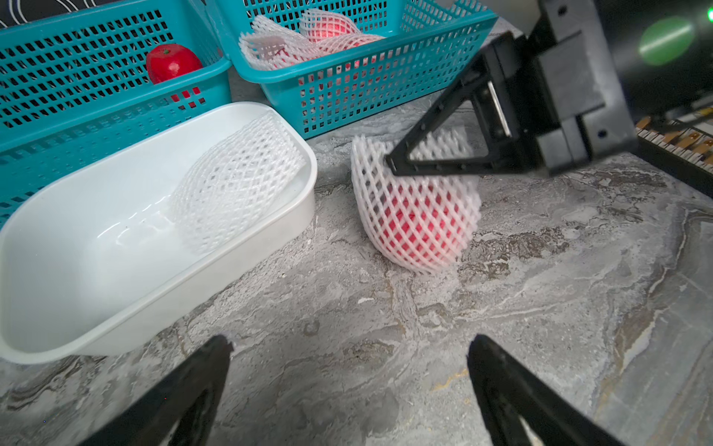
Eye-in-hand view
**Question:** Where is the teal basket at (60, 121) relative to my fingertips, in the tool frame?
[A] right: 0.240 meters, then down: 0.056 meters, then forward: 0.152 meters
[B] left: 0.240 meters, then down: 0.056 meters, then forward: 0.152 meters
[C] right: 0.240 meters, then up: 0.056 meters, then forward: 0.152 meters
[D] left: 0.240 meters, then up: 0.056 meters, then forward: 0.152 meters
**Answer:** [D] left: 0.240 meters, then up: 0.056 meters, then forward: 0.152 meters

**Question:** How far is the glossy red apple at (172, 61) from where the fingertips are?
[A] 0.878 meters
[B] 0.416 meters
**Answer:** [B] 0.416 meters

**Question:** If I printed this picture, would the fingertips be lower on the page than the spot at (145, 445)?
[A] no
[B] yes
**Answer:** [A] no

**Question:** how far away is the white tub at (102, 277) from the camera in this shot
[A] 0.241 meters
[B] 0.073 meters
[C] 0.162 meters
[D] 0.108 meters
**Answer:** [A] 0.241 meters

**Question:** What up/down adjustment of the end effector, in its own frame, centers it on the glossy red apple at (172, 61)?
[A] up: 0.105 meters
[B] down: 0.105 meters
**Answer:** [A] up: 0.105 meters

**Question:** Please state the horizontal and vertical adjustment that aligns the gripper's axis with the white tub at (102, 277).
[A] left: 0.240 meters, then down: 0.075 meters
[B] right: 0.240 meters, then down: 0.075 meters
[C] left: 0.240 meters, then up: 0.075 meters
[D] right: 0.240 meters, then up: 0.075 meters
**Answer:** [A] left: 0.240 meters, then down: 0.075 meters

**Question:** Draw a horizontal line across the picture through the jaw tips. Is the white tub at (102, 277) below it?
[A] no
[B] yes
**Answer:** [A] no

